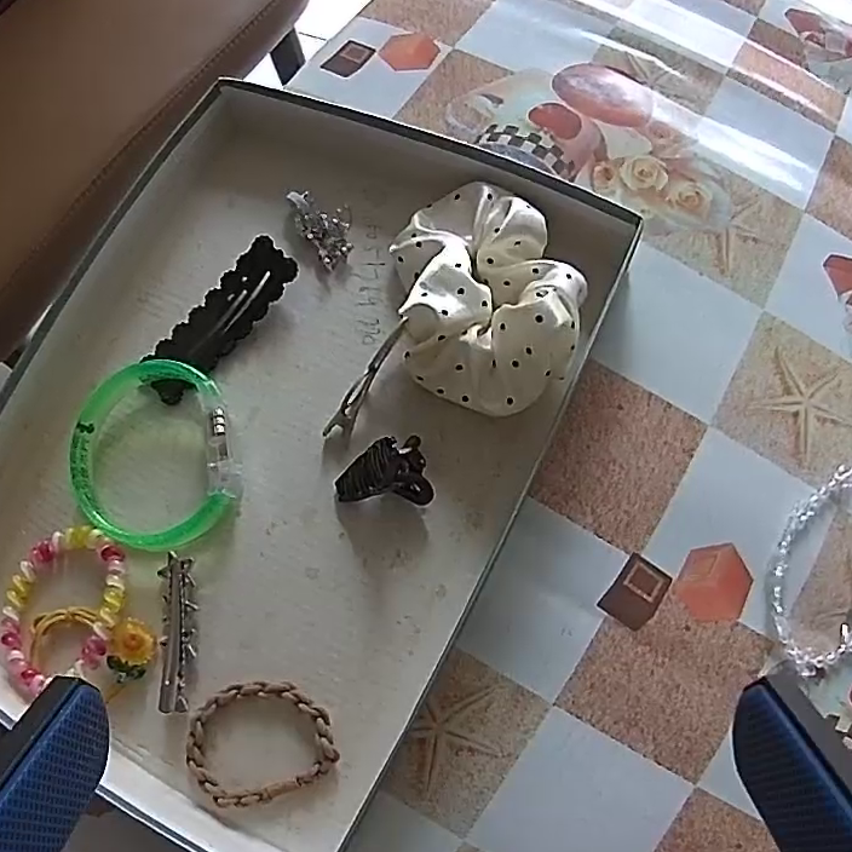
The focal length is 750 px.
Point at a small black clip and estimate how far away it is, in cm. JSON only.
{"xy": [387, 468], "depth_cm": 26.4}
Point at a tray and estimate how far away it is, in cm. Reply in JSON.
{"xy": [340, 599], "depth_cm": 28.1}
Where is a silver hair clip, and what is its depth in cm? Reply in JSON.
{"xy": [179, 594], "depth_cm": 27.9}
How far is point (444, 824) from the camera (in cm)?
26.1
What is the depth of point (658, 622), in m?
0.273
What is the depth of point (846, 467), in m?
0.280
